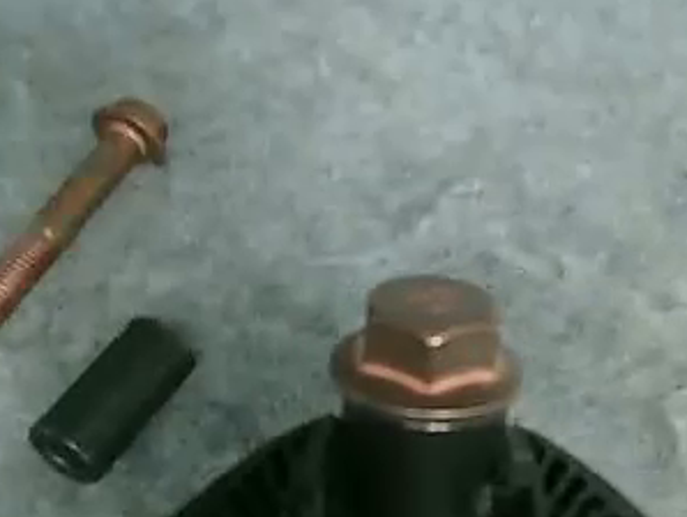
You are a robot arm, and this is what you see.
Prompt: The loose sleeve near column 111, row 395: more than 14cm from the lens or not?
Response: yes

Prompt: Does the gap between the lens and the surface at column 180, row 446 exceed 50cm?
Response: no

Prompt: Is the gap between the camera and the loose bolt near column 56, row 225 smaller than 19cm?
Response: no

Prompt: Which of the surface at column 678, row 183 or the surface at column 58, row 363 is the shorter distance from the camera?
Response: the surface at column 58, row 363

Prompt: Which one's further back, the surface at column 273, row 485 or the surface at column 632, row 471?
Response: the surface at column 632, row 471

